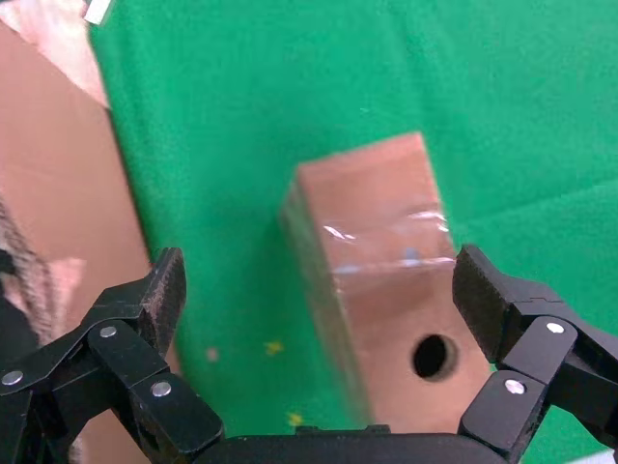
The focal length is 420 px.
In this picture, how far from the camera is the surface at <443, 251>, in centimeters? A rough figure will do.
It's 15 centimeters away.
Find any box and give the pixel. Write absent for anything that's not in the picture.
<374, 242>
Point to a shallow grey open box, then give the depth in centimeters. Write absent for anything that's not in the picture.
absent
